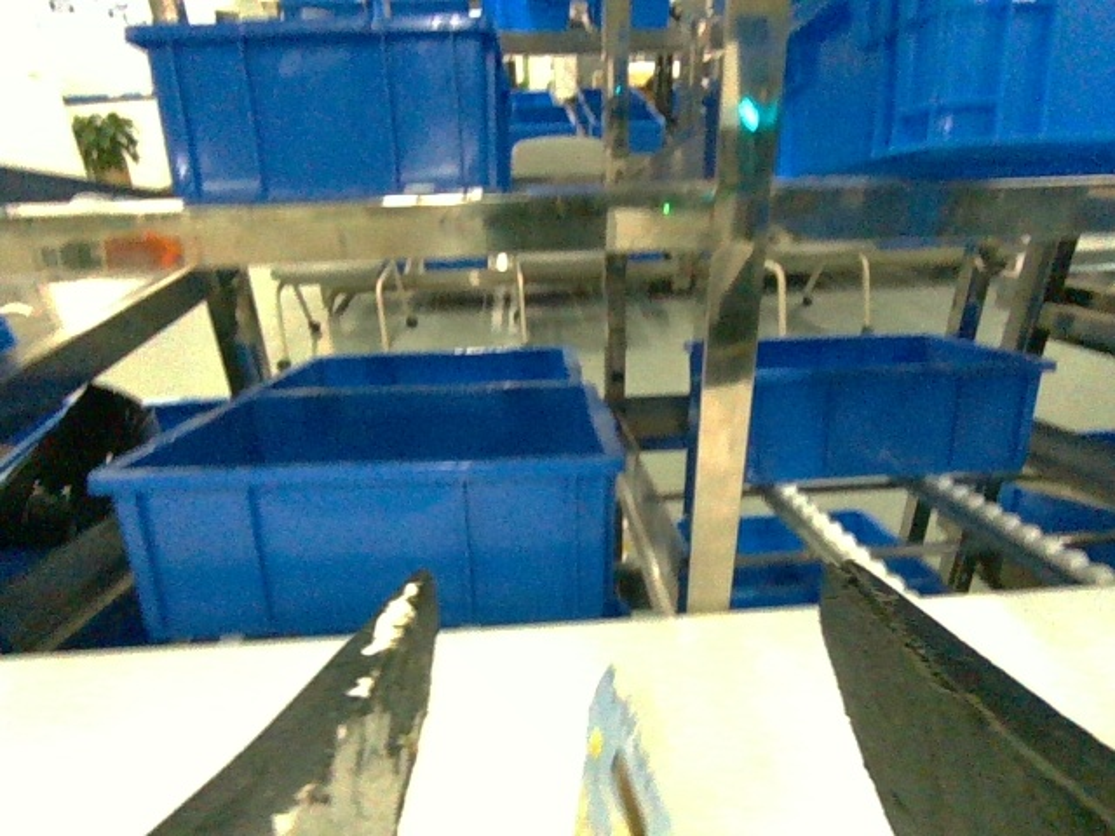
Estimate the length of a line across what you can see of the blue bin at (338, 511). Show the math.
Actual size ≈ 44.1 cm
Edge pixels: (118, 519), (614, 502)
Apparent size = √((614 - 118)² + (519 - 502)²) = 496 px
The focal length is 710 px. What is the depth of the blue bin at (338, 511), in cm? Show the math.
Distance from the camera = focal length × actual size / apparent size = 710 × 44.1 / 496 = 63.1 cm
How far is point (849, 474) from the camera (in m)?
1.043
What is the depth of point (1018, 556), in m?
0.849
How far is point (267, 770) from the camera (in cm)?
6.4
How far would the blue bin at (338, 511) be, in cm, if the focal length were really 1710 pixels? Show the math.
Distance from the camera = focal length × actual size / apparent size = 1710 × 44.1 / 496 = 152.0 cm
